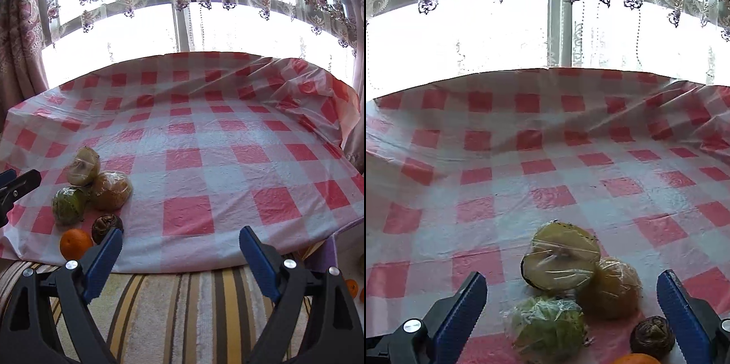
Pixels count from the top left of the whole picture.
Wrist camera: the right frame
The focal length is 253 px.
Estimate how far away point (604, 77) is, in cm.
59.7
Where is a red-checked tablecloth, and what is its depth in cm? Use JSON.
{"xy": [554, 166], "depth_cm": 45.0}
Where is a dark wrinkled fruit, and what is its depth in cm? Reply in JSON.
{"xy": [653, 337], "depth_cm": 17.0}
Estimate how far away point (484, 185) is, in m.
0.392
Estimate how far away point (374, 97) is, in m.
0.441
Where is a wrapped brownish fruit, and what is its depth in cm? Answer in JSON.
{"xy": [612, 289], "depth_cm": 20.1}
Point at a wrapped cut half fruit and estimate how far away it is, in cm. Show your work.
Position in the image: (561, 262)
Edges: (546, 292), (577, 226)
Apparent span = √((577 - 546)² + (292 - 226)²) = 73 px
Real span ≈ 6.2 cm
Distance from the camera = focal length × real span / apparent span = 253 × 6.2 / 73 = 21.5 cm
